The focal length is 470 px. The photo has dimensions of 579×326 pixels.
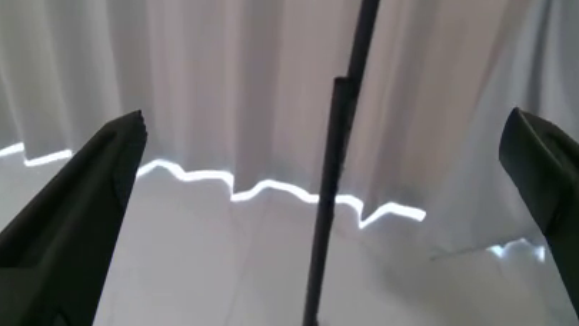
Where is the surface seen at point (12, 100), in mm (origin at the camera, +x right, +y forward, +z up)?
(-898, 1473, 201)

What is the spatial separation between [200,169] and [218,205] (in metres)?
0.190

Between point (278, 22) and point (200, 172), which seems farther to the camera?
point (200, 172)

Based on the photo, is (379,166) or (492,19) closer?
(492,19)

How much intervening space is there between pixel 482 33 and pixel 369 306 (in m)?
0.767

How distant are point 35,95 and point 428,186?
1.306 m

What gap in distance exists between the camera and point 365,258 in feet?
4.498

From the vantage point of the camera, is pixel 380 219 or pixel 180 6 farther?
pixel 380 219

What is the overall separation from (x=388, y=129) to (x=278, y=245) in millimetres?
470

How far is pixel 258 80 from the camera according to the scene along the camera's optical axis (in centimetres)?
137.6

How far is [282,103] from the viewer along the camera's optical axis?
4.757ft

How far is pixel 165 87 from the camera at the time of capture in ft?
4.830

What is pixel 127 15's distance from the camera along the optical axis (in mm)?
1315

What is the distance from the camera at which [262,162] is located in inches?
61.70

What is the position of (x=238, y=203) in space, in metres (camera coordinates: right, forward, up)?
(-0.166, 1.517, -0.133)

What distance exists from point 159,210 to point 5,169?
57.7cm

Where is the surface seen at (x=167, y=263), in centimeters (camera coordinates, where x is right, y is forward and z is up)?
(-33.6, 129.6, -28.0)

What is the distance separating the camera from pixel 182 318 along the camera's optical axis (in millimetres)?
1164

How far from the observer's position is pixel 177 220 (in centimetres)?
142.9

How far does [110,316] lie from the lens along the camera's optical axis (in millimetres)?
1150

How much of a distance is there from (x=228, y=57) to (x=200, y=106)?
0.684 ft
